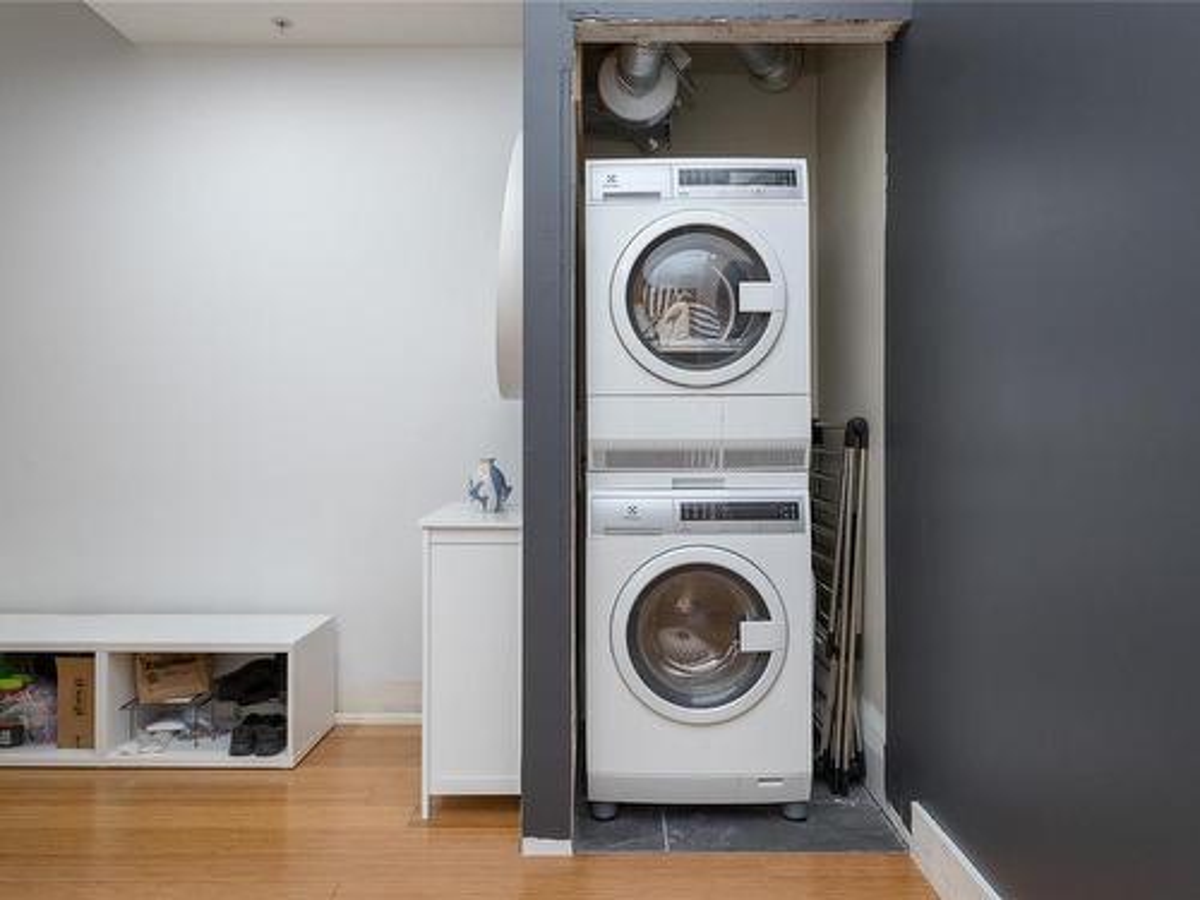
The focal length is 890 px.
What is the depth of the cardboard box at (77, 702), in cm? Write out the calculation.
Opposite edges: (75, 655), (75, 749)
Real span ≈ 31.9 cm
Span in pixels = 749 - 655 = 94 px
Distance = focal length * real span / span in pixels = 890 * 31.9 / 94 = 302.0 cm
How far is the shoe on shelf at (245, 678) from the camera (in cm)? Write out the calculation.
Opposite edges: (215, 690), (284, 674)
Real span ≈ 25.8 cm
Span in pixels = sqrt((284 - 215)^2 + (690 - 674)^2) = 71 px
Distance = focal length * real span / span in pixels = 890 * 25.8 / 71 = 323.4 cm
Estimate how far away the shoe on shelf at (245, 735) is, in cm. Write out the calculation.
Opposite edges: (248, 715), (244, 756)
Real span ≈ 14.0 cm
Span in pixels = sqrt((248 - 244)^2 + (756 - 715)^2) = 41 px
Distance = focal length * real span / span in pixels = 890 * 14.0 / 41 = 303.9 cm
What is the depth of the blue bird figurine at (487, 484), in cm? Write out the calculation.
Opposite edges: (490, 456), (490, 512)
Real span ≈ 17.3 cm
Span in pixels = 512 - 456 = 56 px
Distance = focal length * real span / span in pixels = 890 * 17.3 / 56 = 274.9 cm
